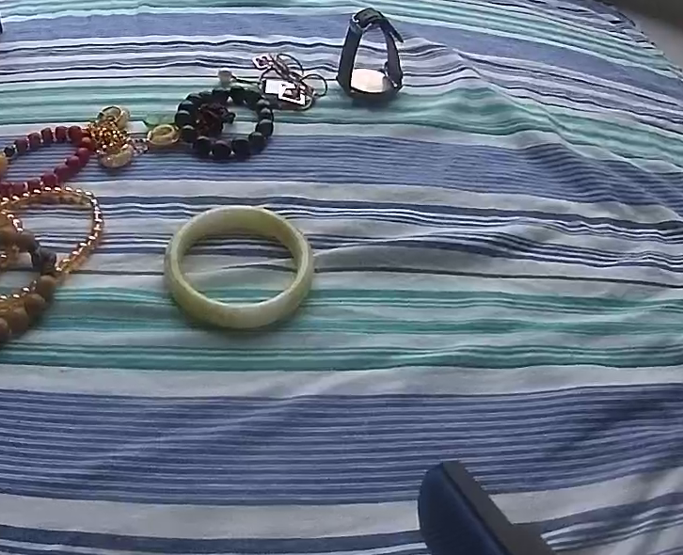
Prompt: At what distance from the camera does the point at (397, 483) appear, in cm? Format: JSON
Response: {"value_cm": 24.5}

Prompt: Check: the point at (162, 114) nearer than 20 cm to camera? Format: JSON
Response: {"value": false}

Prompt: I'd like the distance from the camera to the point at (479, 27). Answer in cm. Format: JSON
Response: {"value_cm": 56.9}

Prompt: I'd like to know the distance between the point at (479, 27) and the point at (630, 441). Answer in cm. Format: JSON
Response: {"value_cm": 45.0}

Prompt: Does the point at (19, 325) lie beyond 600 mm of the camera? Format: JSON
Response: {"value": false}

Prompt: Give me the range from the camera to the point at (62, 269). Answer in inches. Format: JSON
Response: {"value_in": 11.2}

